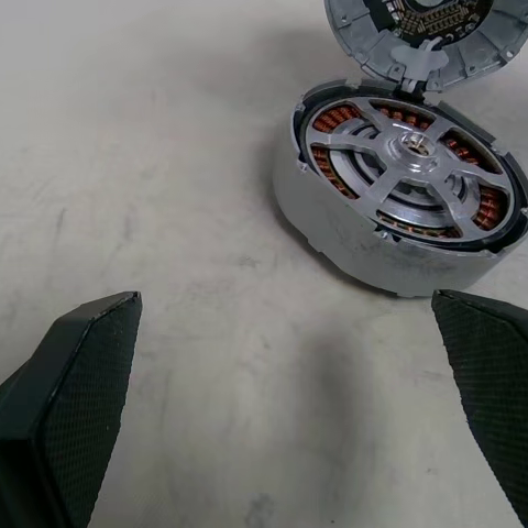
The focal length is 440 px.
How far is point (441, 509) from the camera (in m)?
0.114
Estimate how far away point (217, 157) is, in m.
0.181
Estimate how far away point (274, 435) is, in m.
0.119
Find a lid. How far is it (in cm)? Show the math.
Pixel: (420, 44)
Opposite edges: (342, 46), (520, 46)
Size in pixels = 520 - 342 = 178 px
Actual size ≈ 6.8 cm
Distance from the camera = focal length · actual size / size in pixels = 440 · 6.8 / 178 = 16.8 cm
